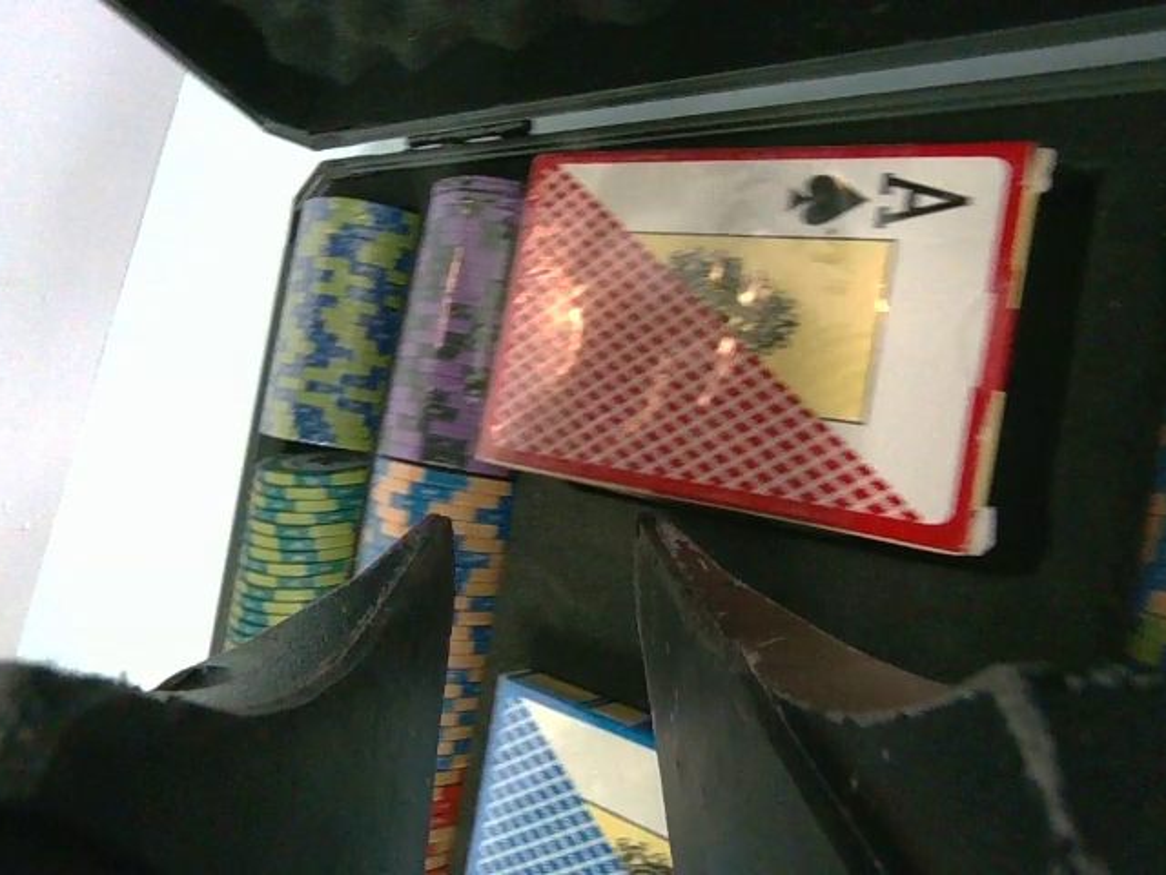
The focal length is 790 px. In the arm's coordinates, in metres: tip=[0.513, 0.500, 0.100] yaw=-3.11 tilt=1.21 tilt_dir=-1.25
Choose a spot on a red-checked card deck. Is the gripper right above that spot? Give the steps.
Red-checked card deck: at (767, 292)
Spot straight below the gripper: (598, 539)
Error right in the picture ≈ 0.044 m
Error up in the picture ≈ 0.040 m
Picture right, in the arm's axes = (cos(yaw), sin(yaw)) = (cos(-3.11), sin(-3.11)) = (-1.000, -0.032)
Picture up, in the arm's axes = (-sin(yaw), cos(yaw)) = (0.032, -1.000)
Move = error right × picture right + error up × picture up = 0.044 × (-1.000, -0.032) + 0.040 × (0.032, -1.000) = (-0.043, -0.041) m
Target = tip + move = (0.513, 0.500) + (-0.043, -0.041) = (0.470, 0.459) m
Length of the move = √((-0.043)² + (-0.041)²) = 0.059 m
Lined up (within 0.02 m)? 0.059 ≥ 0.02, so no
